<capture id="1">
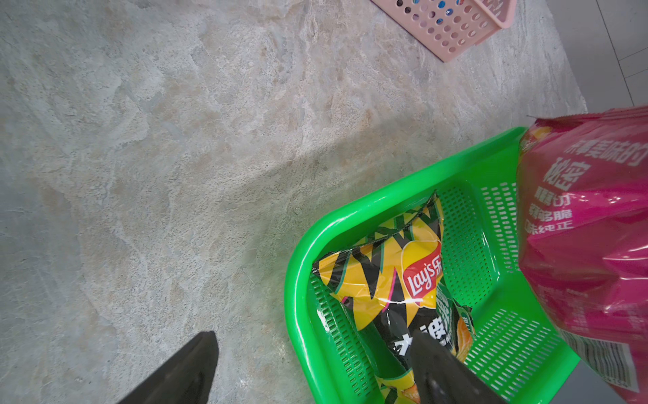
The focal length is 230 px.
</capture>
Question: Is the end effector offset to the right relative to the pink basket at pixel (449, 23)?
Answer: No.

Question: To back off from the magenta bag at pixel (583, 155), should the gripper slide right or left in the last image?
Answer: Left.

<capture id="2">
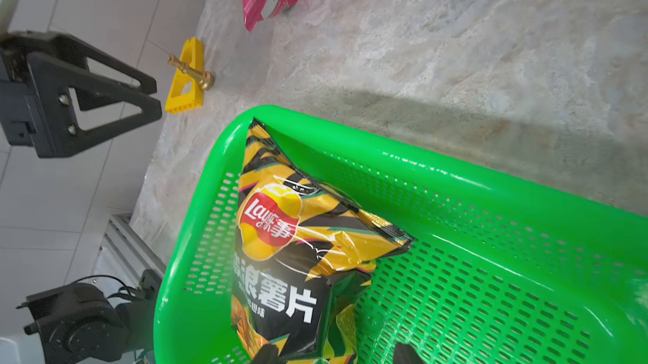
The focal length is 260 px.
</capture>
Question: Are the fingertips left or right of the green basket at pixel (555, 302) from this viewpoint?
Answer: Left.

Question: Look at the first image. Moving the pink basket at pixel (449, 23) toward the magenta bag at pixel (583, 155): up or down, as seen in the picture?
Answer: Down.

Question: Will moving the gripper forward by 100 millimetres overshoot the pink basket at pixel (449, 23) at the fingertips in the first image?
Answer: No.

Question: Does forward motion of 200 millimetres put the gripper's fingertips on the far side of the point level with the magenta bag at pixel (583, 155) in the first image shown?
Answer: Yes.

